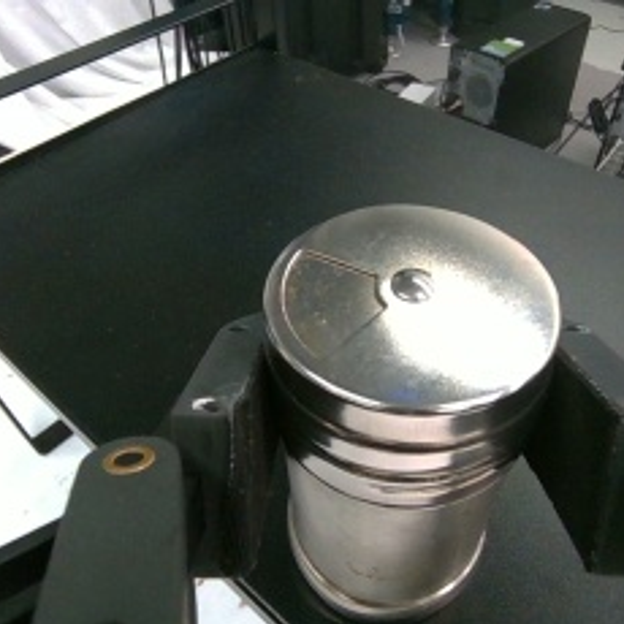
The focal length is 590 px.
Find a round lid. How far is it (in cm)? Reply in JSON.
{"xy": [413, 305], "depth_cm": 7.0}
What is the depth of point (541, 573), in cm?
13.1
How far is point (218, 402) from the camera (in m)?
0.071
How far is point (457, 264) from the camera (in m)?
0.075
